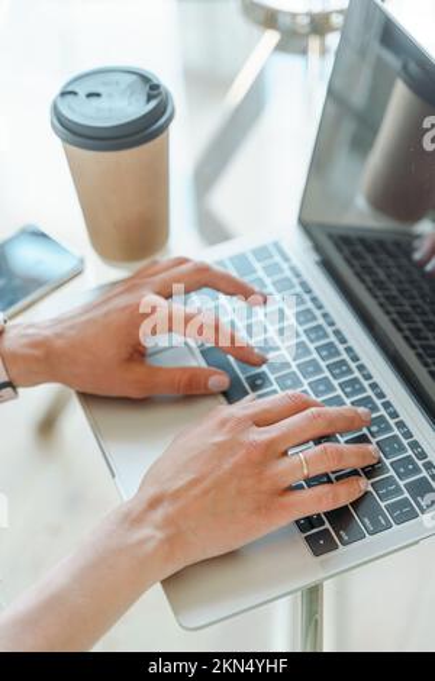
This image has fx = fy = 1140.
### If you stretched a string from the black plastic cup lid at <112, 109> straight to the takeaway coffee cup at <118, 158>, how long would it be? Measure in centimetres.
3.6 centimetres

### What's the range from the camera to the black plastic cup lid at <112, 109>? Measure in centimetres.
81.6 centimetres

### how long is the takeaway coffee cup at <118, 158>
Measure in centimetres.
14.1 centimetres

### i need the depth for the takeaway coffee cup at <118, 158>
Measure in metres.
0.813 metres

